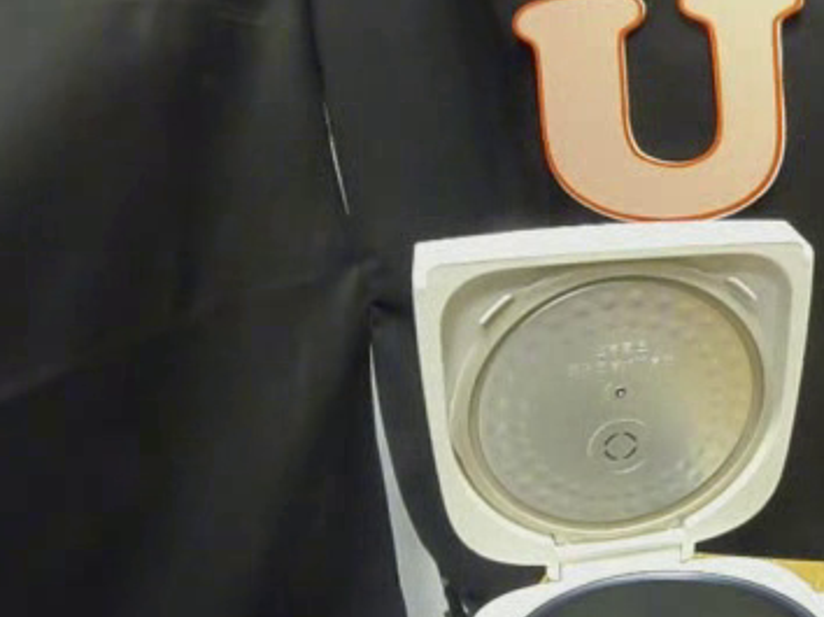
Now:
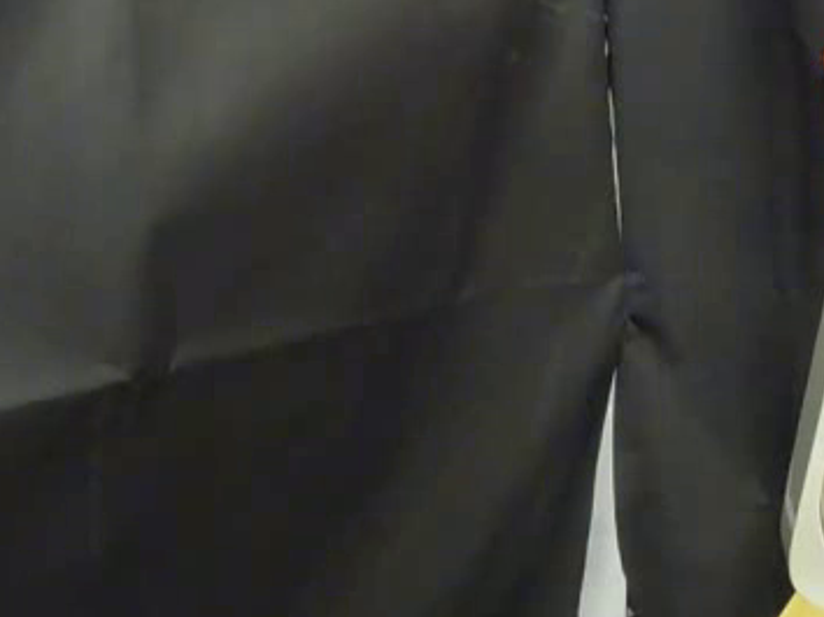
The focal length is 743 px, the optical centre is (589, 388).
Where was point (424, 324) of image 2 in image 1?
[153, 348]
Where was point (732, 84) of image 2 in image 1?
[427, 64]
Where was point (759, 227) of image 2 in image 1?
[482, 195]
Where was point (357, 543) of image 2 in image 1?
[139, 558]
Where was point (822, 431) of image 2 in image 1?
[435, 401]
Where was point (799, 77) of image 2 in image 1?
[496, 45]
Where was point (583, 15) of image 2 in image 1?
[278, 22]
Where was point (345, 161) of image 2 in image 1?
[47, 216]
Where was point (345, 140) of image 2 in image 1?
[44, 198]
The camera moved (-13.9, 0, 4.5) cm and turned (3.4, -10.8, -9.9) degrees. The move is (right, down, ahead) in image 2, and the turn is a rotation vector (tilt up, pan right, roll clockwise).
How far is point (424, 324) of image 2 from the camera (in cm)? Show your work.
Match in image 1: (153, 348)
Lens distortion: too large to triangulate
Depth ≈ 66.8 cm
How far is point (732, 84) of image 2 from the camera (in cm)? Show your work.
Match in image 1: (427, 64)
Lens distortion: too large to triangulate
Depth ≈ 83.2 cm
